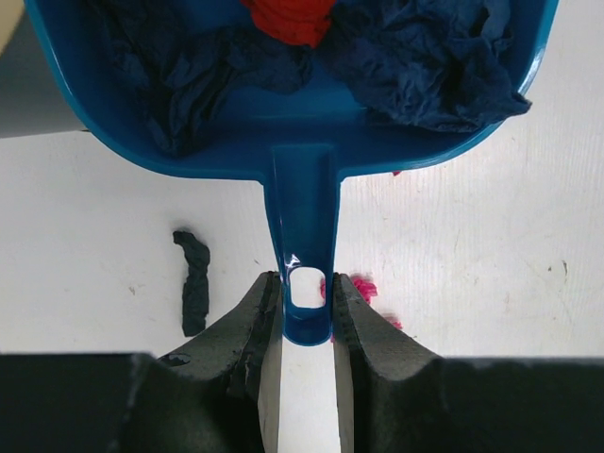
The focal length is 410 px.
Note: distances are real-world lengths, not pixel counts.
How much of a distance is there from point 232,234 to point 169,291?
93 millimetres

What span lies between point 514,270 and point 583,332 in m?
0.12

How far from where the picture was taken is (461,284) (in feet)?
1.40

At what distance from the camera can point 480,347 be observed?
17.62 inches

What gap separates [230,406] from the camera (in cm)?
5.9

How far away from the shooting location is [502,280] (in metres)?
0.42

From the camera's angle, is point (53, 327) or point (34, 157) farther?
point (53, 327)

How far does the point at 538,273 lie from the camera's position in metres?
0.42

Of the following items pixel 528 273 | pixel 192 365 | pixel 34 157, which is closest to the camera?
pixel 192 365

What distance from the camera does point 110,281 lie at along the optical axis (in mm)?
426

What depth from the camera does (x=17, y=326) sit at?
44.2 centimetres

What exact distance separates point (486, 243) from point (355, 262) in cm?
13.6

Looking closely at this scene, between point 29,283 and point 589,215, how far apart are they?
1.896 feet

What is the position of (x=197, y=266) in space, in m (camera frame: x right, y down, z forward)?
(-0.102, 0.039, 0.403)

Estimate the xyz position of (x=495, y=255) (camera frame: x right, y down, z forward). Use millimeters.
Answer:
(201, 30, 416)

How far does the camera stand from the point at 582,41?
14.07 inches

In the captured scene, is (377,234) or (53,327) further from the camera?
(53,327)

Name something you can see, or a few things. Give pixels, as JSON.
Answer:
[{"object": "blue dustpan", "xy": [305, 142]}]
